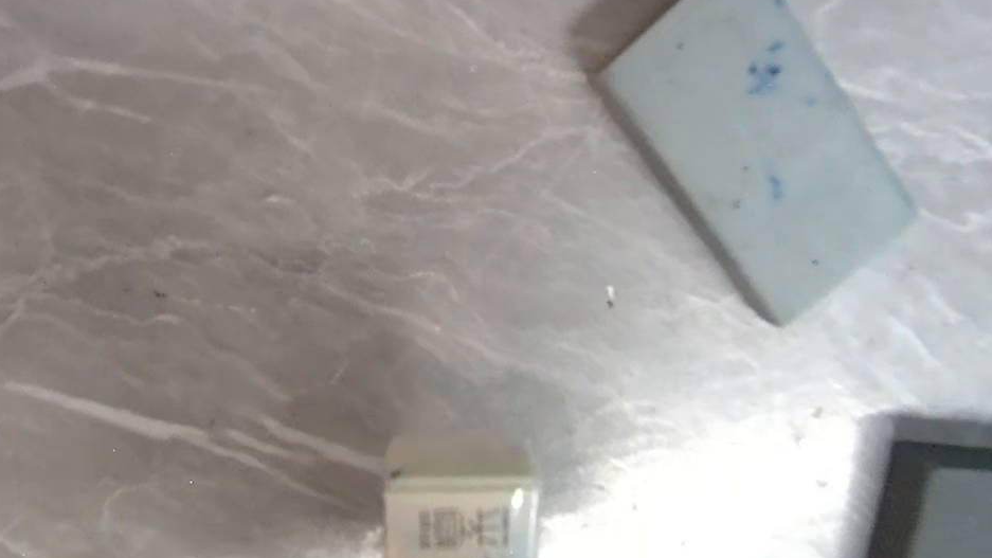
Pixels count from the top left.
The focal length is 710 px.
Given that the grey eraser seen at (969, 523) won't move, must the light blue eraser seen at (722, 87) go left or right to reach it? Right.
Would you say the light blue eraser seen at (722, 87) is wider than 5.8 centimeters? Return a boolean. False
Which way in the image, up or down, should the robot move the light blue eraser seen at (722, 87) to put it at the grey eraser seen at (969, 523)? Down.
